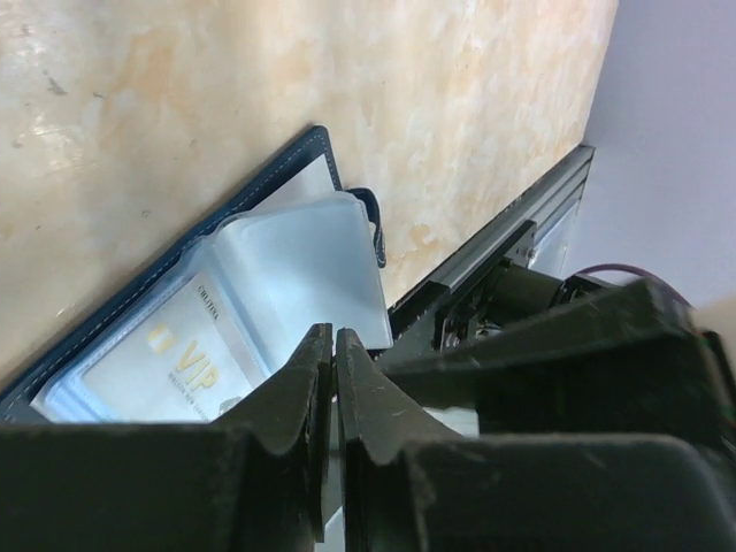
* **the surface at (x=22, y=177) depth (from camera):** 12.4cm
* **the surface at (x=4, y=24) distance from lens:** 10.9cm
* **the surface at (x=513, y=114) depth (from camera):** 39.9cm
* **the surface at (x=385, y=44)/the surface at (x=432, y=96) closer to camera:** the surface at (x=385, y=44)
